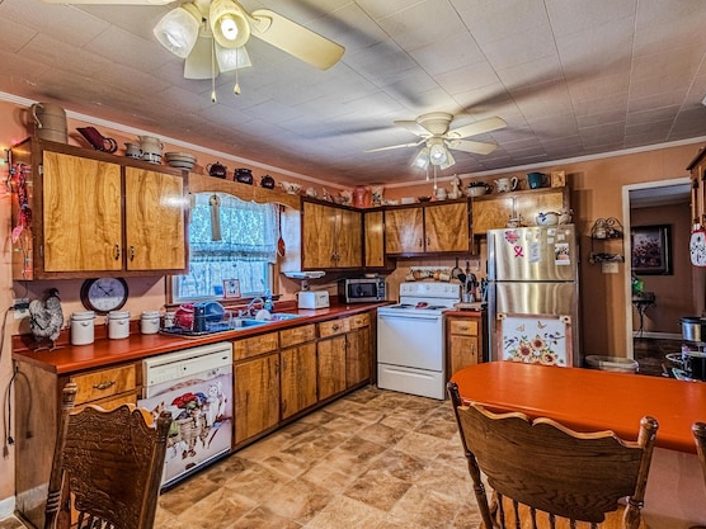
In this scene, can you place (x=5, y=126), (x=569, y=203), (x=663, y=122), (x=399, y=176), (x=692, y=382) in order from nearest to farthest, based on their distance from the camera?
(x=692, y=382) → (x=5, y=126) → (x=663, y=122) → (x=569, y=203) → (x=399, y=176)

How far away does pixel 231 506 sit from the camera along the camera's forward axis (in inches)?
91.4

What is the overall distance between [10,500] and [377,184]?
15.0 ft

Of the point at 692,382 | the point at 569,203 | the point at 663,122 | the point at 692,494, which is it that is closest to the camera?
the point at 692,494

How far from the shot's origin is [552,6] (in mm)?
1713

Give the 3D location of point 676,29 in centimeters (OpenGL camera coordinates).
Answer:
(153, 111, -189)

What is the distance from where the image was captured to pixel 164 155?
10.3 ft

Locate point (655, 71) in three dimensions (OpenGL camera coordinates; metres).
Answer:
(1.74, 1.11, -2.30)

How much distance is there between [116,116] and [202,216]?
1.00 metres

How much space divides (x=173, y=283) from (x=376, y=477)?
2.13m

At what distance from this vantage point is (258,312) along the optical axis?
368 cm

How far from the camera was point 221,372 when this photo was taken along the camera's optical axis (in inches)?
110

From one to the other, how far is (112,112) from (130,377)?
69.4 inches

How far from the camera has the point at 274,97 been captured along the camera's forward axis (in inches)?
100

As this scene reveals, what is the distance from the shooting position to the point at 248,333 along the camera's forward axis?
120 inches

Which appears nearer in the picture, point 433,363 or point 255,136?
point 255,136

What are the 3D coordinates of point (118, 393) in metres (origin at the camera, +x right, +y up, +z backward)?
(-1.32, -0.73, -2.27)

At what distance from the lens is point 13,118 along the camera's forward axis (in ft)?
7.98

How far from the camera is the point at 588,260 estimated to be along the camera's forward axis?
13.5 ft

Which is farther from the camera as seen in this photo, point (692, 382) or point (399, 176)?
point (399, 176)

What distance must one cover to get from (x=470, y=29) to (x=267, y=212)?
274 centimetres

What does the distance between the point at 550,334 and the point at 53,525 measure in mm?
3640

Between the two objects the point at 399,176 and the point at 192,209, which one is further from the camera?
the point at 399,176
